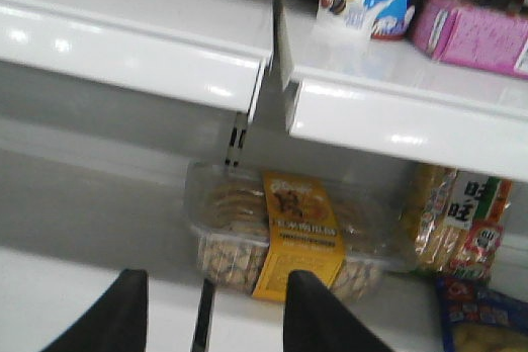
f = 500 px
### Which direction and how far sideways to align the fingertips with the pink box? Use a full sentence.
The arm's lateral step to align the jaws with the pink box is 0.151 metres right.

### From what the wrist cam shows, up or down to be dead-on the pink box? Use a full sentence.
Per the wrist feed, pointing the jaws at the pink box needs a move up.

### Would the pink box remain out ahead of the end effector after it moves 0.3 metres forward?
nope

